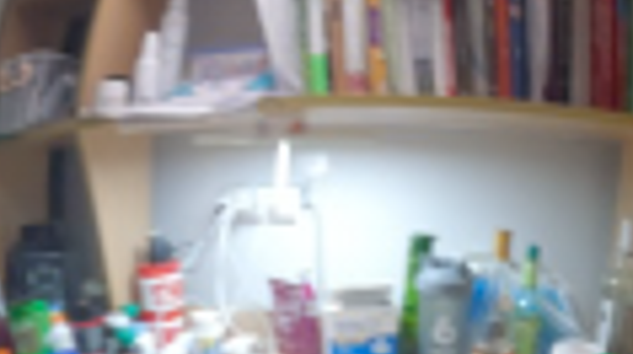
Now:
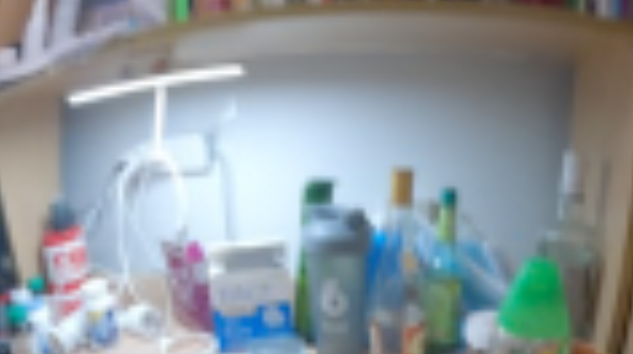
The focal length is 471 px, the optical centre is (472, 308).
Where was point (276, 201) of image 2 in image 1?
[371, 247]
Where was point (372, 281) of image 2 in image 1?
[474, 318]
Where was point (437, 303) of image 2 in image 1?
[520, 336]
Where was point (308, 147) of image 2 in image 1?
[395, 204]
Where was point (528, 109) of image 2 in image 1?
[579, 178]
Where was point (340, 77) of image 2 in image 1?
[424, 145]
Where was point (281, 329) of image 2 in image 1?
out of view
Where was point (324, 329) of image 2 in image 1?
out of view
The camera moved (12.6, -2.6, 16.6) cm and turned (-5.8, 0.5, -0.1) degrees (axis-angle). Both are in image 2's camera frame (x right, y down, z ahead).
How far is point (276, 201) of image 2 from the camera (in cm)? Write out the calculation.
In image 1: (371, 247)
Lens distortion: too large to triangulate
Estimated depth ≈ 80.7 cm
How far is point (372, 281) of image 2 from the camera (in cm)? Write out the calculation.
In image 1: (474, 318)
Lens distortion: small
Corrected for the turn = (474, 318) rotated by (5.8, -0.5, 0.1) degrees = (470, 270)
Shift in x = 470 - 372 = 98 px
Pixels from centre = 470 - 472 = -2 px
Depth = (focal length * move right - pixels from centre * move ahead) / shift = (471 * 12.6 - (-2) * 16.6) / 98 = (5934.6 - (-33.2)) / 98 = 5967.8 / 98 = 60.9 cm
